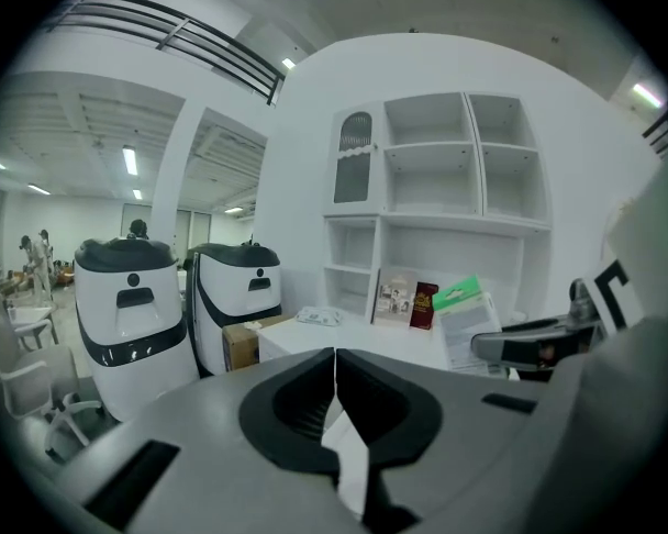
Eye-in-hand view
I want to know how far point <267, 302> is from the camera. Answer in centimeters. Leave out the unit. 110
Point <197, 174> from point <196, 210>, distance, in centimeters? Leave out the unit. 228
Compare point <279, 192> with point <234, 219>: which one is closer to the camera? point <279, 192>
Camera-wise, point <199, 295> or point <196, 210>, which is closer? point <199, 295>
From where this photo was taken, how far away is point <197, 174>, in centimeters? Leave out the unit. 281
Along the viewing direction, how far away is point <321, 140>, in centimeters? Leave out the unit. 120
